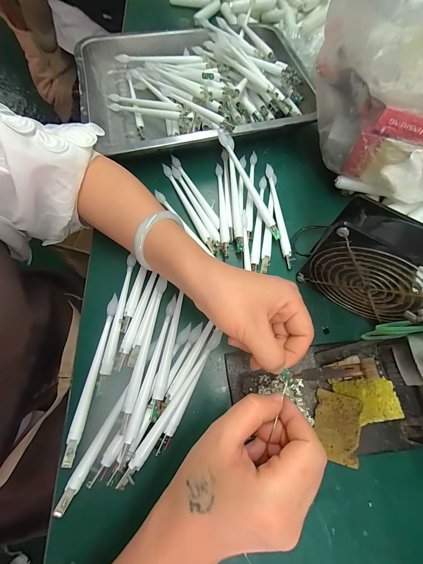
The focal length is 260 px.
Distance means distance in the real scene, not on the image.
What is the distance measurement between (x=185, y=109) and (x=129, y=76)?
13.9 centimetres

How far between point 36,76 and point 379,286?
1104 mm

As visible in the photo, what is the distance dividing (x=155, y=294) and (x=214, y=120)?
251mm

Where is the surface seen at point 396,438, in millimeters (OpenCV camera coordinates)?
(174, 146, 245)

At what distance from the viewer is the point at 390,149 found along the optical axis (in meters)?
0.259

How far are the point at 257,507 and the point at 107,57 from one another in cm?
57.2

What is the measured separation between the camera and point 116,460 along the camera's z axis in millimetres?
240

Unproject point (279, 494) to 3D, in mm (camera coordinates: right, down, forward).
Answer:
(37, 115, 145)

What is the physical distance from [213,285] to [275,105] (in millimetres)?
331

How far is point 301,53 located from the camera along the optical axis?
40.1 centimetres

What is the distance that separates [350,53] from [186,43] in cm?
28.2

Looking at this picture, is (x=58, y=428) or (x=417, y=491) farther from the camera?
(x=58, y=428)

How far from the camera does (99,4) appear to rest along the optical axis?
0.627 meters

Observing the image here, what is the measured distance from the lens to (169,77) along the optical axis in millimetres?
371

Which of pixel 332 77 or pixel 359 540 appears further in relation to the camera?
pixel 332 77

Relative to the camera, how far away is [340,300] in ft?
0.952

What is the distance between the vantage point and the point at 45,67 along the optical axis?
0.786 metres

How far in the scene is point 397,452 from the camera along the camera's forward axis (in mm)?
245

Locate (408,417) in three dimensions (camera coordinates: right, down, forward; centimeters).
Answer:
(18.9, 12.9, 24.9)

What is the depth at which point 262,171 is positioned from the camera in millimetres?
370

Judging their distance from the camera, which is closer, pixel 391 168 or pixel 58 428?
pixel 391 168

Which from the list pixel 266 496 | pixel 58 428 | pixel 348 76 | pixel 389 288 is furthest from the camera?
pixel 58 428

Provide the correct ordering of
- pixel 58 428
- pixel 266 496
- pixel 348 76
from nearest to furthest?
1. pixel 266 496
2. pixel 348 76
3. pixel 58 428
